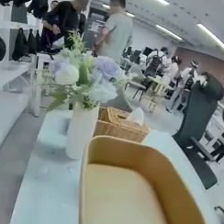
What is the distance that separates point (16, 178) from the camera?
811 mm

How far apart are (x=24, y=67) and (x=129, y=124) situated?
50.35 inches

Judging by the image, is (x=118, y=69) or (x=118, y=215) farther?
(x=118, y=69)

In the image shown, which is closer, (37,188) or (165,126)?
(37,188)

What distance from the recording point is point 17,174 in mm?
848

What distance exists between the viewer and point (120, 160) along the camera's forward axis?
18.9cm

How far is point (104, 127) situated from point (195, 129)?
111.6cm

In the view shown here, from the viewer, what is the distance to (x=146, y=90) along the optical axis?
141.25 inches

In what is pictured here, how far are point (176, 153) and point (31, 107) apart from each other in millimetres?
1729

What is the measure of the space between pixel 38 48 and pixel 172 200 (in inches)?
67.44

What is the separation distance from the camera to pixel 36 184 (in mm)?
275

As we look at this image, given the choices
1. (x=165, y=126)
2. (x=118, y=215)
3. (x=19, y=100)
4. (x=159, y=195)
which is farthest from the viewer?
(x=165, y=126)

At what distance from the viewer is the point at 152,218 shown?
0.443 feet

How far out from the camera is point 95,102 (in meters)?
0.334

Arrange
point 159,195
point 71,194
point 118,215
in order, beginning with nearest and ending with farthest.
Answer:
point 118,215, point 159,195, point 71,194

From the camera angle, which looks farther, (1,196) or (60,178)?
(1,196)

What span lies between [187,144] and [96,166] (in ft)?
4.395

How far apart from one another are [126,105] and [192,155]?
2.819 feet

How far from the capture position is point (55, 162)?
368 millimetres

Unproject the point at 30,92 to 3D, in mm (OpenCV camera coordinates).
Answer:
(-1070, -324, 1738)

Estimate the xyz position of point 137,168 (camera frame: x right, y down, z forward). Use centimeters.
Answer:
(4.0, 8.2, 19.7)

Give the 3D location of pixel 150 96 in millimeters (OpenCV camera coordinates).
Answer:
(949, -419, 3649)

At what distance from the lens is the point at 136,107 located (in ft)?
10.601
